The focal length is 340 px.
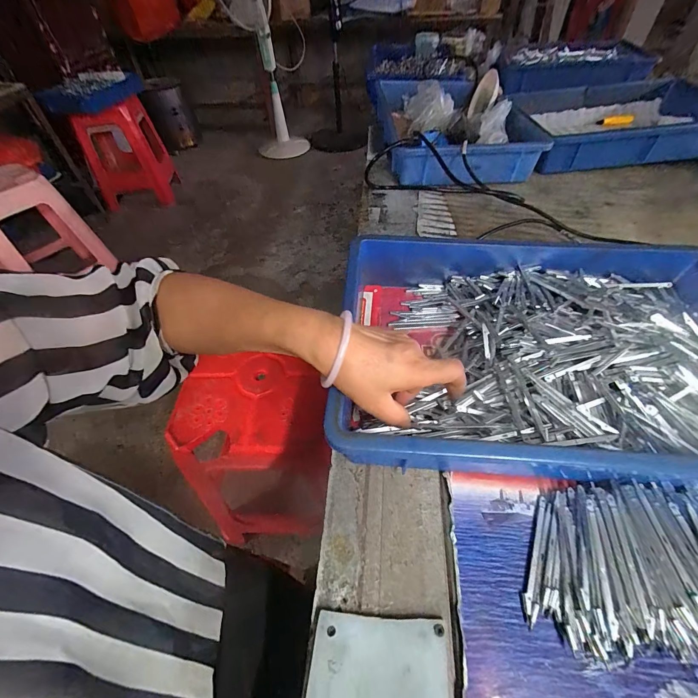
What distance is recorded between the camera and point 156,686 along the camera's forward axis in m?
0.24

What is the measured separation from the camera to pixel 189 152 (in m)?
2.13

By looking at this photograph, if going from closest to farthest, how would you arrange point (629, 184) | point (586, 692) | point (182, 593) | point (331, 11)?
point (586, 692), point (182, 593), point (629, 184), point (331, 11)

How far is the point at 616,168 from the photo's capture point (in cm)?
69.5

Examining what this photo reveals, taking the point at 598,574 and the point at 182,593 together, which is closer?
the point at 598,574

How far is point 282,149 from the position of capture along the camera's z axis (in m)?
1.96

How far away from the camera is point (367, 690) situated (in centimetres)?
22.4

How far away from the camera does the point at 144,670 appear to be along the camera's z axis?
0.24 meters

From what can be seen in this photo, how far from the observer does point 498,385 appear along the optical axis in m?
0.33

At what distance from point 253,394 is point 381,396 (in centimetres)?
35.7

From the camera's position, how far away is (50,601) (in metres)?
0.19

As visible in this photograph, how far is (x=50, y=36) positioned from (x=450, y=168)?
5.937 feet

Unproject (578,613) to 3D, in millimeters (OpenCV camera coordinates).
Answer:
(166, 191, 244)

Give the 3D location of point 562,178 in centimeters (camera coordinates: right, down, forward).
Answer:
(43.4, -34.7, 68.6)

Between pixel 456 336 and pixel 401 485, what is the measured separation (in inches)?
7.36

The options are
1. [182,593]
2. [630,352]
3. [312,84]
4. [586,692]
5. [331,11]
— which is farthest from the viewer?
[312,84]

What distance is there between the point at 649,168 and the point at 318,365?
86.1 cm

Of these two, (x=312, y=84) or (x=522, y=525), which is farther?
(x=312, y=84)

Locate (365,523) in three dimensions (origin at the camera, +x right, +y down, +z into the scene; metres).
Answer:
(0.014, 0.152, 0.294)

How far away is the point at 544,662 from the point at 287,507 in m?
0.59

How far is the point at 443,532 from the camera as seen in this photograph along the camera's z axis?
0.29 meters

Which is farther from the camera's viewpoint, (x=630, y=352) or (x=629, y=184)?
(x=629, y=184)

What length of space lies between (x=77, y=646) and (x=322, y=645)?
14.9 centimetres
